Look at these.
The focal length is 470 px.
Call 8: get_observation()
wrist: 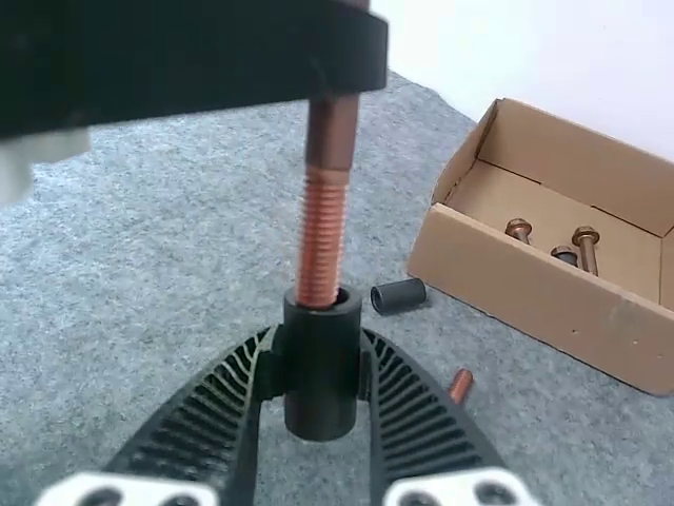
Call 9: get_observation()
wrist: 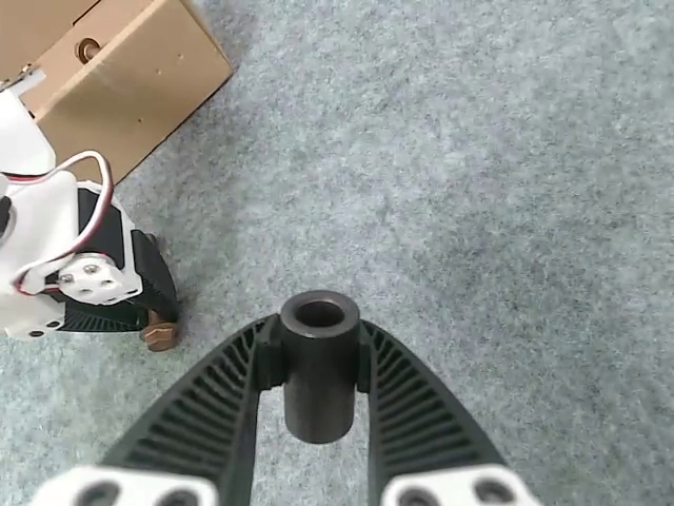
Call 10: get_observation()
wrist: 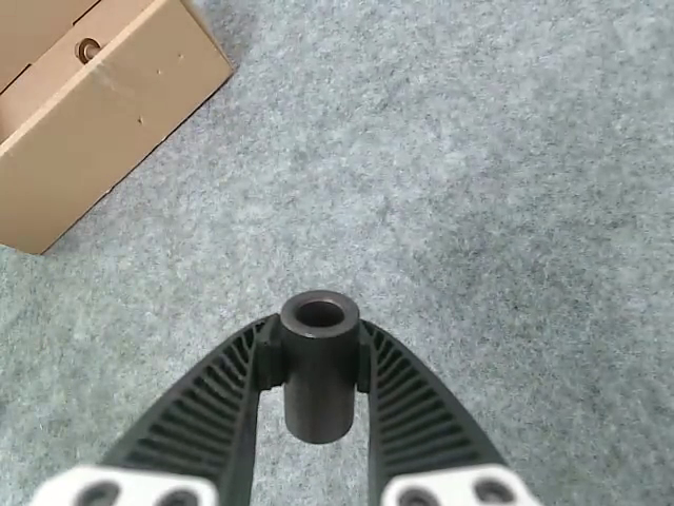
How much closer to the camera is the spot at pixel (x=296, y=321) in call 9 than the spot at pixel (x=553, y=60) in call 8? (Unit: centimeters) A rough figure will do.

33 centimeters

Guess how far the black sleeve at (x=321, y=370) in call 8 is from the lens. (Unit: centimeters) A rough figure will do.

11 centimeters

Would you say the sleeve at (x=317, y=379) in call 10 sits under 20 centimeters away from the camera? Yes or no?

Yes

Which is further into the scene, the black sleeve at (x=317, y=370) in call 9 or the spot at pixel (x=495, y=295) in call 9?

The spot at pixel (x=495, y=295) in call 9

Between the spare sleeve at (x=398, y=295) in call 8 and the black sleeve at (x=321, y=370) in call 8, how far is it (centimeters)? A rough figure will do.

21 centimeters

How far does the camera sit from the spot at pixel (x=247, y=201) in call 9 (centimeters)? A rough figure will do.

28 centimeters

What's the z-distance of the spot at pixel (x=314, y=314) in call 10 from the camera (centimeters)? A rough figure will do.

13 centimeters

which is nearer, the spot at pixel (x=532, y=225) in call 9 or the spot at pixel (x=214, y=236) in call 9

The spot at pixel (x=532, y=225) in call 9

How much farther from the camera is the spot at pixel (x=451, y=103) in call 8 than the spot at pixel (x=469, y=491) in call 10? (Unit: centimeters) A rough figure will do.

46 centimeters

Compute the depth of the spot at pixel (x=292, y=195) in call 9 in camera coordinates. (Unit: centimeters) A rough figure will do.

27 centimeters

